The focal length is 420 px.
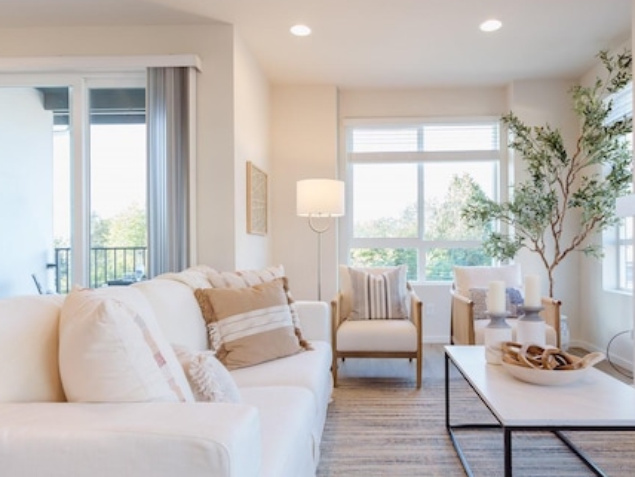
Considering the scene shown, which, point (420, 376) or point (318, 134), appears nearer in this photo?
point (420, 376)

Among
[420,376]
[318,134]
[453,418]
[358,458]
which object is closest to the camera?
[358,458]

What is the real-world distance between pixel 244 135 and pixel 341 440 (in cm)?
248

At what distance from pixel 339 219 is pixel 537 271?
2.16 metres

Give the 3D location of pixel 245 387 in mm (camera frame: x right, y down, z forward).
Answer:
(-308, 658, 1895)

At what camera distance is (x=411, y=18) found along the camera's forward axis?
311 centimetres

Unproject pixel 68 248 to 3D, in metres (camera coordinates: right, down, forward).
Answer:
(-1.97, 0.09, 3.62)

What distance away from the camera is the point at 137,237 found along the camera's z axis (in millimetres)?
3508

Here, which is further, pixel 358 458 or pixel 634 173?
pixel 634 173

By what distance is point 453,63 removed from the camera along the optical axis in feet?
12.7

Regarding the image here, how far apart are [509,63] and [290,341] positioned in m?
3.31

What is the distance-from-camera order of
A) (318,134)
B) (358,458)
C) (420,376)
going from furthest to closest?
(318,134) → (420,376) → (358,458)

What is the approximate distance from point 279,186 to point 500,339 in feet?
10.0

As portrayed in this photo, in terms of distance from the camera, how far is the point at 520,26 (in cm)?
317

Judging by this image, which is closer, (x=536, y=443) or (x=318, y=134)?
(x=536, y=443)

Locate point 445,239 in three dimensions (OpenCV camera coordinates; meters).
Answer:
(1.45, 0.02, 4.62)

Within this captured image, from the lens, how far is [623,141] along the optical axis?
3.45m

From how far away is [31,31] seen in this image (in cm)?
350

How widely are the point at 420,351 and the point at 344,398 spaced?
2.17ft

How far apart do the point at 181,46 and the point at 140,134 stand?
2.47 ft

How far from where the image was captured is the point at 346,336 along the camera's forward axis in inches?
122

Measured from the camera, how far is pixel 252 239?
3861 millimetres

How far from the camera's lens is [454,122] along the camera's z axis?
15.0ft
